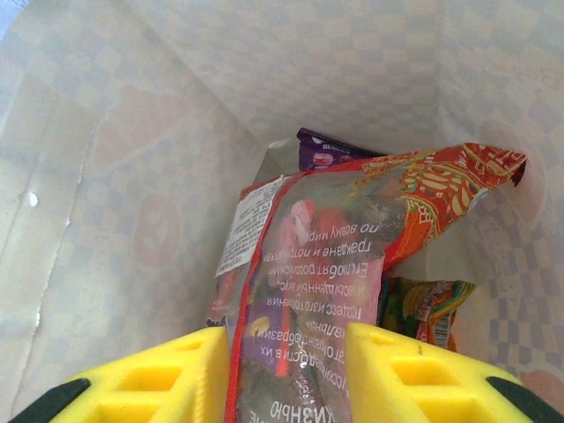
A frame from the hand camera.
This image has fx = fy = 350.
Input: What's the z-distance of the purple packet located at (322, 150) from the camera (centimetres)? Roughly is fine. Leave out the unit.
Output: 30
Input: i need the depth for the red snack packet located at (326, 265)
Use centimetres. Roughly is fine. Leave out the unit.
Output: 15
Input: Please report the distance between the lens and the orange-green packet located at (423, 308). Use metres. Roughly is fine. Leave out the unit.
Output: 0.23
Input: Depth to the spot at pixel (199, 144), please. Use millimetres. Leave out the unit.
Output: 248
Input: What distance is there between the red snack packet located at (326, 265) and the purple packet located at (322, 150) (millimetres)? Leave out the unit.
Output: 165
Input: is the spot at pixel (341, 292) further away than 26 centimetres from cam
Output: nope
